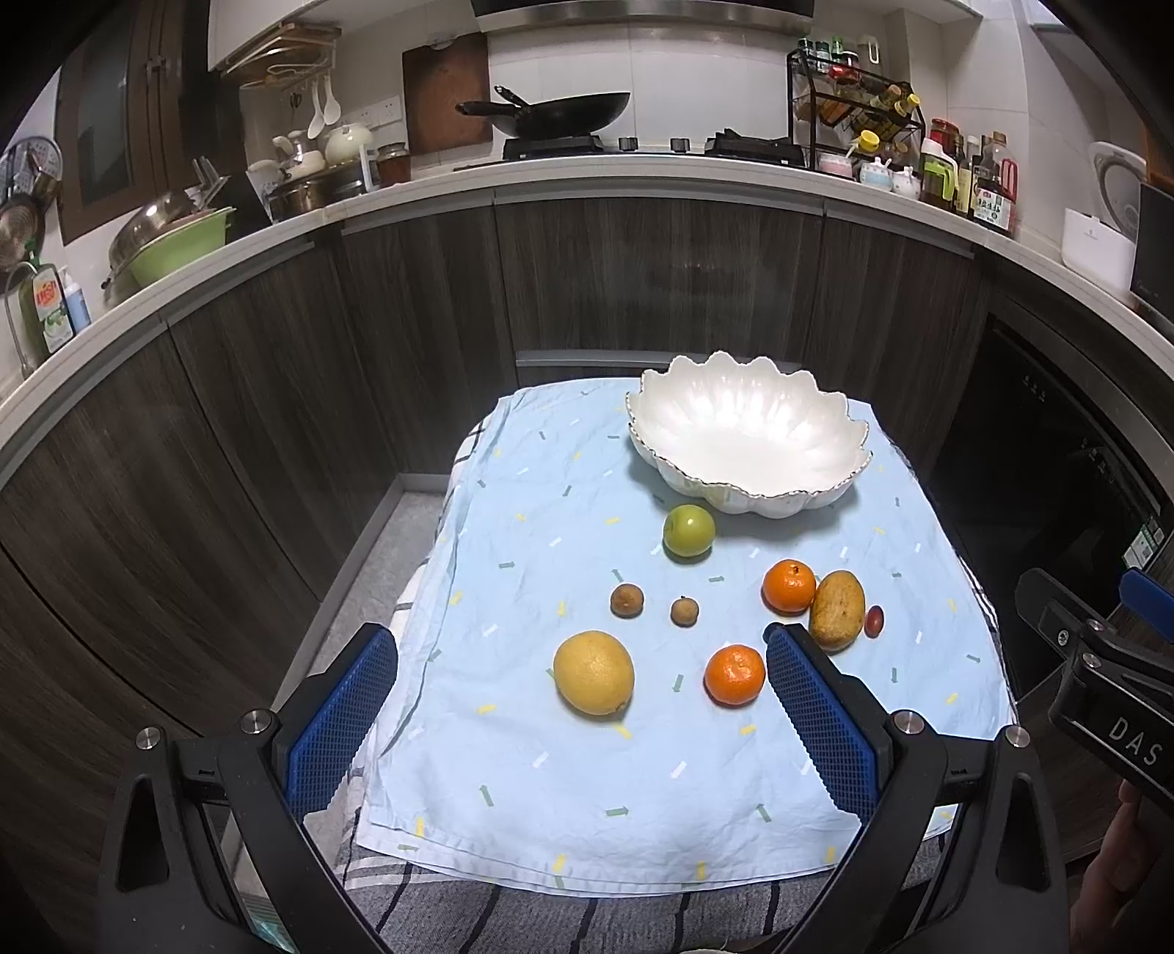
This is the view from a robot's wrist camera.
Question: Let me check the distance from the mango at (835, 610) to the green apple at (691, 530). (in inches)
Answer: 5.7

Question: Quick one: the yellow lemon at (592, 671) or the green apple at (691, 530), which is farther out from the camera?
Answer: green apple

Question: Which one is more distant from the lens: the mango at (835, 610) or the wok at (558, 113)?
Answer: wok

Question: Would a 0.82 inches slot accommodate the green apple at (691, 530) widthwise? True or false?
Answer: false

Question: The light blue cloth at (558, 777) and the white scalloped bowl at (748, 431): which of them is farther from the lens?
Answer: white scalloped bowl

